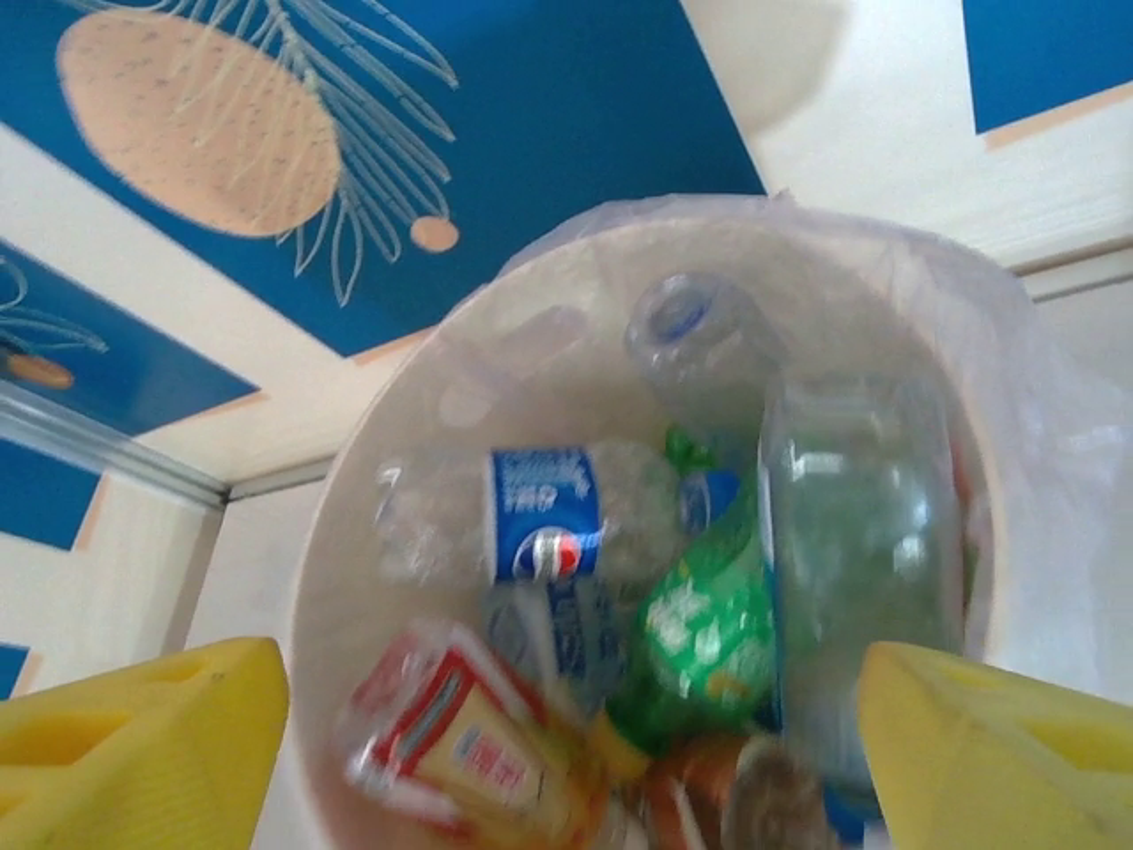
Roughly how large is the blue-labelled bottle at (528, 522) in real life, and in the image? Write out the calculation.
Physical size ≈ 12.9 cm
Endpoints: (376, 522), (680, 522)
Size in pixels = 680 - 376 = 304 px
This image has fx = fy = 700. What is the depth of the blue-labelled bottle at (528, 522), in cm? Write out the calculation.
Distance from the camera = focal length · physical size / size in pixels = 700 · 12.9 / 304 = 29.7 cm
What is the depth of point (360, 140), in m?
0.444
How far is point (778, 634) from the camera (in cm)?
19.9
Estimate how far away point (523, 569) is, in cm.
27.6
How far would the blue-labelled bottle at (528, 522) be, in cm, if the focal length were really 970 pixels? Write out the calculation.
Distance from the camera = focal length · physical size / size in pixels = 970 · 12.9 / 304 = 41.2 cm
